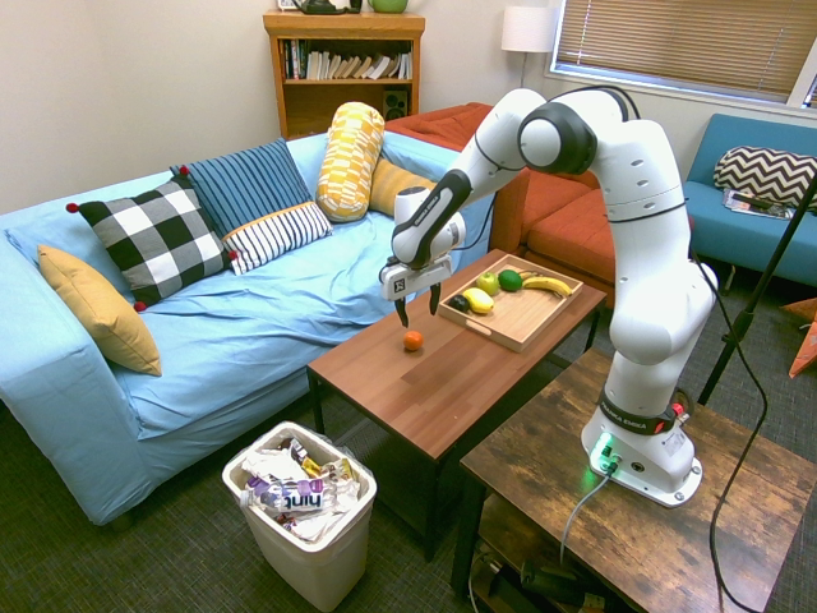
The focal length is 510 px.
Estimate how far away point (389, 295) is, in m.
1.203
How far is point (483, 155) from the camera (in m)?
0.890
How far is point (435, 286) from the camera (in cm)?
128.8
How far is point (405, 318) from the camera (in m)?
1.272
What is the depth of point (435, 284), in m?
1.284
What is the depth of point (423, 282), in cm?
124.8
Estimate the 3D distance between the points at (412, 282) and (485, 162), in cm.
40.8
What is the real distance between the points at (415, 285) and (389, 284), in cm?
7.7
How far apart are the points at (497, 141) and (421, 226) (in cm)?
22.1
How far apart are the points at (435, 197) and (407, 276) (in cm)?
29.8
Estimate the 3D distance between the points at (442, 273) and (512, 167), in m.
0.422
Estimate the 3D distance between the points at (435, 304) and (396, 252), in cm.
29.4
